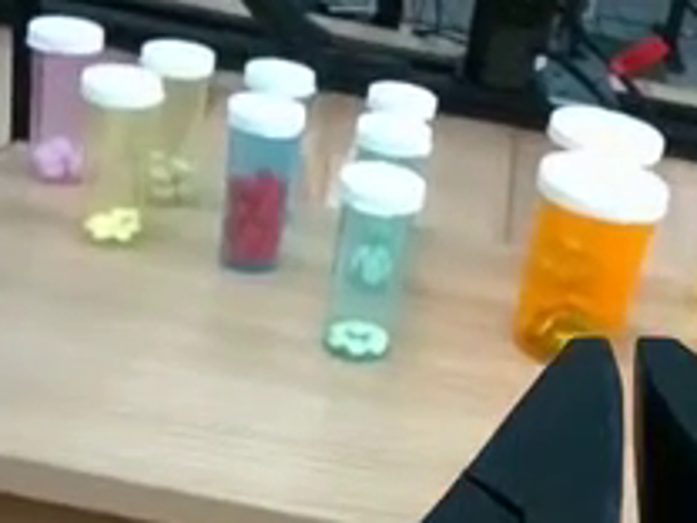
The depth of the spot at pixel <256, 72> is 421 mm.
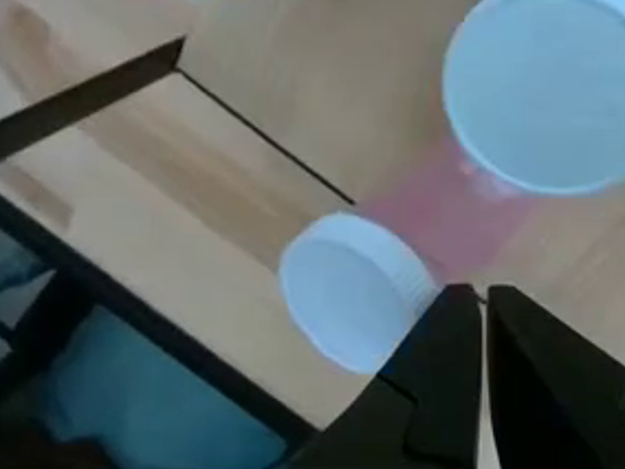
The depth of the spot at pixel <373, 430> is 65 mm.
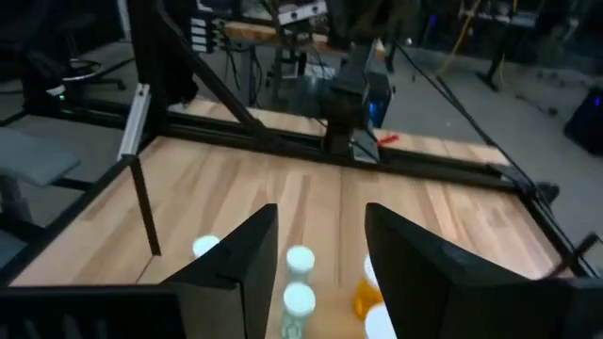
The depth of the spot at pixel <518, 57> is 3824 mm.
